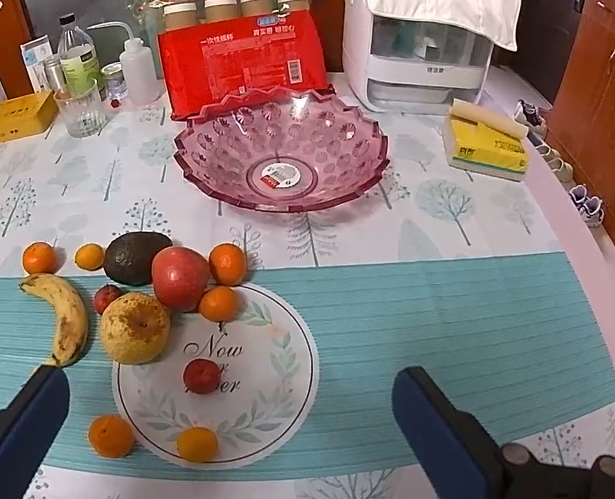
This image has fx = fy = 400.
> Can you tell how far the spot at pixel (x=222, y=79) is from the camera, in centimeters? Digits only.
59.2
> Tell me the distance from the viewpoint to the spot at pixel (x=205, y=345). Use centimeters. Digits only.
37.5
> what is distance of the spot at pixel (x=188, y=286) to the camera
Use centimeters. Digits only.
36.0
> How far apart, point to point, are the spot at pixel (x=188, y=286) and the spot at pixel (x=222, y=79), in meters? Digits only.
0.392
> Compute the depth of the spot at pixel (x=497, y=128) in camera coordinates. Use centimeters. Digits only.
56.0
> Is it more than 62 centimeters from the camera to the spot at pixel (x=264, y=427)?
No.
